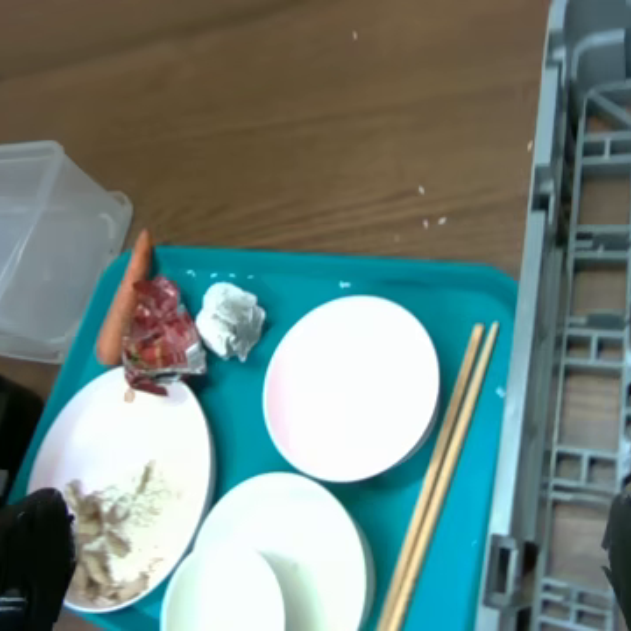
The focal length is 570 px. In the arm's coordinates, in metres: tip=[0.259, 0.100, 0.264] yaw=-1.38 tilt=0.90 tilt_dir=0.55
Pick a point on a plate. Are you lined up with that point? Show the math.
Plate: pixel (118, 430)
Spot straight below the gripper: (507, 542)
Error right in the image ≈ -0.330 m
Error up in the image ≈ 0.089 m
Image right, in the arm's axes = (cos(yaw), sin(yaw)) = (cos(-1.38), sin(-1.38)) = (0.190, -0.982)
Image up, in the arm's axes = (-sin(yaw), cos(yaw)) = (0.982, 0.190)
Move = error right × image right + error up × image up = -0.330 × (0.190, -0.982) + 0.089 × (0.982, 0.190) = (0.025, 0.341) m
Target = tip + move = (0.259, 0.100) + (0.025, 0.341) = (0.284, 0.441) m
Distance to move = √(0.025² + 0.341²) = 0.342 m
Lined up (within 0.02 m)? 0.342 ≥ 0.02, so no
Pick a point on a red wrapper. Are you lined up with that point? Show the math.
Red wrapper: pixel (163, 351)
Spot straight below the gripper: (507, 542)
Error right in the image ≈ -0.274 m
Error up in the image ≈ 0.148 m
Image right, in the arm's axes = (cos(yaw), sin(yaw)) = (cos(-1.38), sin(-1.38)) = (0.190, -0.982)
Image up, in the arm's axes = (-sin(yaw), cos(yaw)) = (0.982, 0.190)
Move = error right × image right + error up × image up = -0.274 × (0.190, -0.982) + 0.148 × (0.982, 0.190) = (0.093, 0.297) m
Target = tip + move = (0.259, 0.100) + (0.093, 0.297) = (0.352, 0.397) m
Distance to move = √(0.093² + 0.297²) = 0.311 m
Lined up (within 0.02 m)? 0.311 ≥ 0.02, so no
